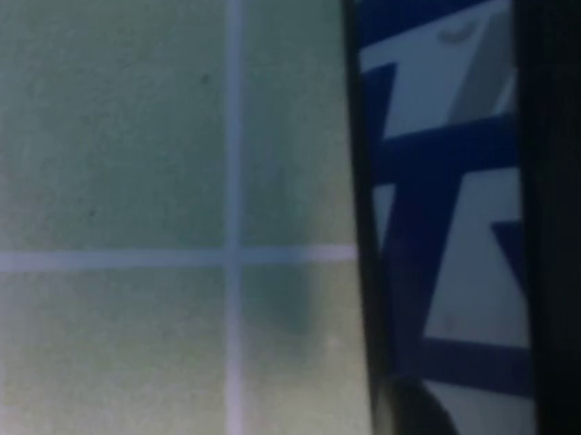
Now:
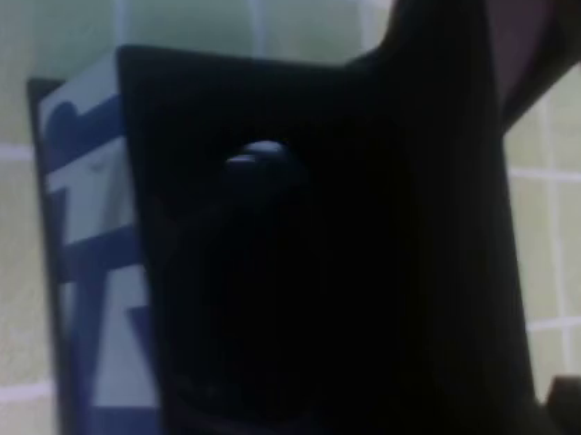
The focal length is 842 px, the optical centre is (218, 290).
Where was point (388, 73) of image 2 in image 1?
out of view
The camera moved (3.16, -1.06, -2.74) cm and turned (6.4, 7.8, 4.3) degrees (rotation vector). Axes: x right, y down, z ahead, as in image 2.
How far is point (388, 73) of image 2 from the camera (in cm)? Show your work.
In image 1: out of view, so can't triangulate
Depth ≈ 17.3 cm
